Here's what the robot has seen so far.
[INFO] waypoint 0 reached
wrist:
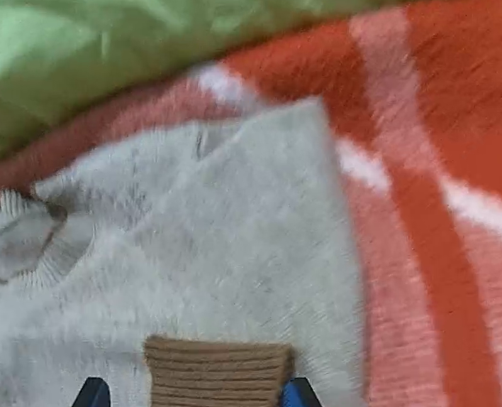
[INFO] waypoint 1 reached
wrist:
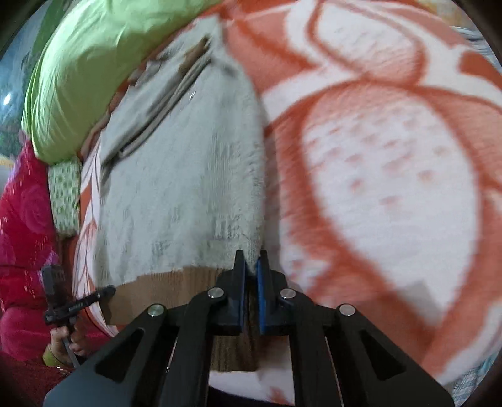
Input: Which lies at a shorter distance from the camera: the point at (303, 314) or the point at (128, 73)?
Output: The point at (303, 314).
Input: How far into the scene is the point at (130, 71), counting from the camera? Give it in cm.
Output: 31.4 centimeters.
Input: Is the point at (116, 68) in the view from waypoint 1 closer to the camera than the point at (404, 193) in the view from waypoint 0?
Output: No.
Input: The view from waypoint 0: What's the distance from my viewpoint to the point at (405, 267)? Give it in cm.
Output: 16.5 centimeters.
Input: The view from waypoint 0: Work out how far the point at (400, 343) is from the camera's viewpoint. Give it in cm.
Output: 14.8 centimeters.
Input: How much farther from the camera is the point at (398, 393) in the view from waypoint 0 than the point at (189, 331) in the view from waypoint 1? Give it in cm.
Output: 7.8 centimeters.
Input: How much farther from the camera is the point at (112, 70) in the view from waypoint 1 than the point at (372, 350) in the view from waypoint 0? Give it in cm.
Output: 13.4 centimeters.
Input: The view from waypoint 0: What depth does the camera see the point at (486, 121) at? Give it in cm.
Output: 18.2 centimeters.
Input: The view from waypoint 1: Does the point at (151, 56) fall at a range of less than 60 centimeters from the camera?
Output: Yes.
